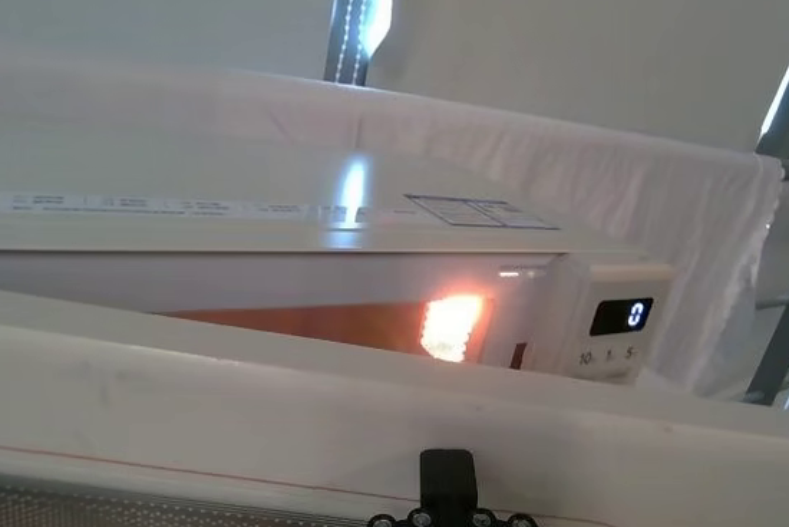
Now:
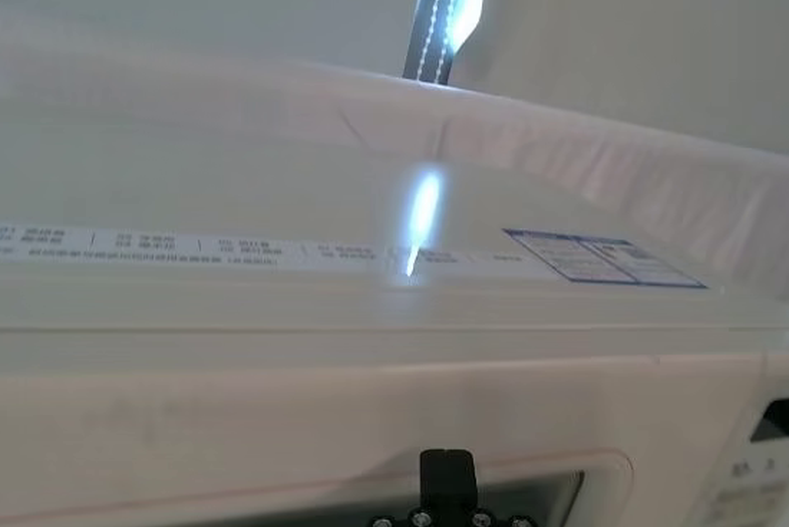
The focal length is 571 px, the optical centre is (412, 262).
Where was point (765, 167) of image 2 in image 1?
[645, 146]
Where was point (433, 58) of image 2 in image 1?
[350, 62]
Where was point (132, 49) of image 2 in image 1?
[78, 62]
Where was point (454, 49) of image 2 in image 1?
[368, 54]
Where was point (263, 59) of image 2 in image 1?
[195, 68]
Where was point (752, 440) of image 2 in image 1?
[591, 334]
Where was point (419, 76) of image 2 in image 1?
[338, 78]
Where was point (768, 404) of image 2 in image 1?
[597, 304]
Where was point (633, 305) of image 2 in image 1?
[496, 239]
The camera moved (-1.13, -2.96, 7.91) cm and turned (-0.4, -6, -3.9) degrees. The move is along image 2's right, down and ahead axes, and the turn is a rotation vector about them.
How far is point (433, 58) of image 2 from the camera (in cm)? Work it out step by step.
Same point in image 1: (350, 62)
Lens distortion: small
Corrected for the turn = (350, 62) rotated by (0.4, 6, 3.9) degrees = (424, 57)
Parallax in x = 424 - 433 = -9 px, too small to triangulate
Estimated depth ≈ 72.8 cm
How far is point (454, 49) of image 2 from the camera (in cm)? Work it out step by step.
Same point in image 1: (368, 54)
Lens distortion: small
Corrected for the turn = (368, 54) rotated by (0.4, 6, 3.9) degrees = (442, 49)
Parallax in x = 442 - 454 = -12 px
Pixels from centre = 442 - 412 = 30 px
Depth = (focal length × move right - pixels from centre × move ahead) / parallax = (571 × (-1.13) - 30 × 7.91) / (-12) = (-645.23 - 237.3) / (-12) = -882.53 / (-12) = 73.5 cm
